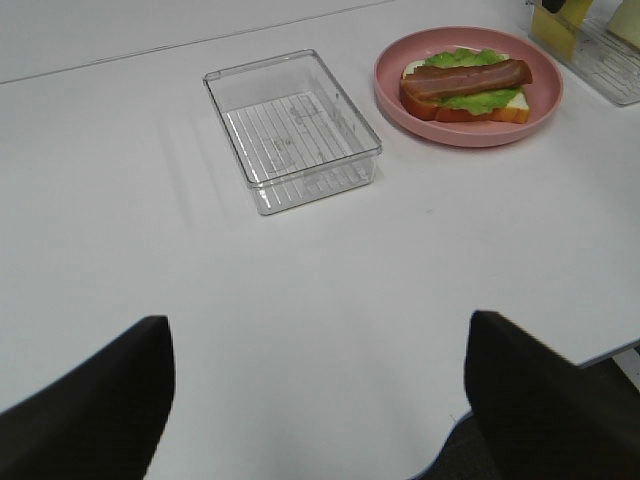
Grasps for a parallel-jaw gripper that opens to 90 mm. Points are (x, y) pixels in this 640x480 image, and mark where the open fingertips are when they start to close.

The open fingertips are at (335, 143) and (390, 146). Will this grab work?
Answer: Yes

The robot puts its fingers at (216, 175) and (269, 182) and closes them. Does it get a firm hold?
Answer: No

